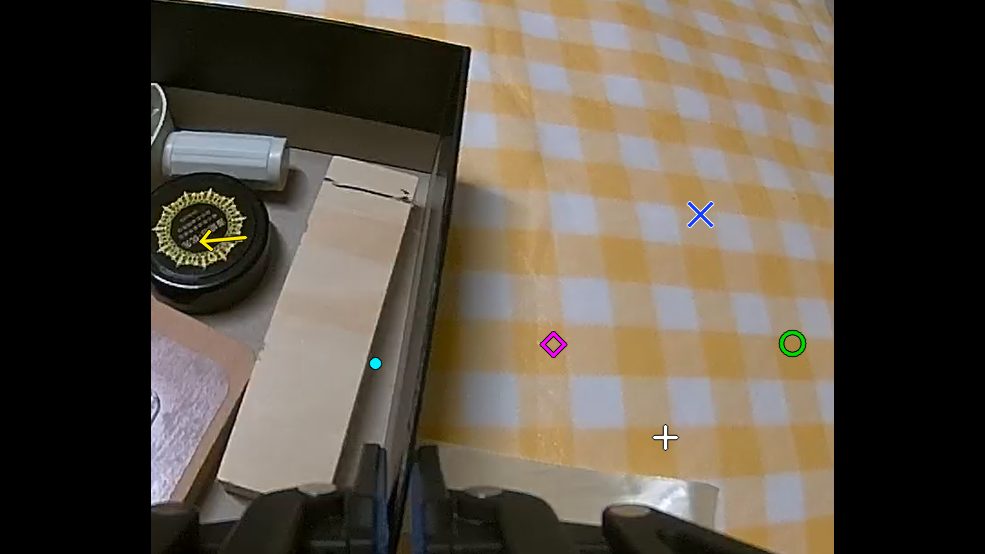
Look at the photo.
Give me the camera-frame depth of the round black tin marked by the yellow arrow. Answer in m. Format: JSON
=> {"result_m": 0.210}
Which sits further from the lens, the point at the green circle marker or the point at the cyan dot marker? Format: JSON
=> {"result": "point at the green circle marker"}
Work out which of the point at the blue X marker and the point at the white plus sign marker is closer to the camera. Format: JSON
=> {"result": "point at the white plus sign marker"}
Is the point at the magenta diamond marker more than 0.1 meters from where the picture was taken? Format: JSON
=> {"result": true}
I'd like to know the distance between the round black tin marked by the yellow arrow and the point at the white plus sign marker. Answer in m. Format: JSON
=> {"result_m": 0.177}
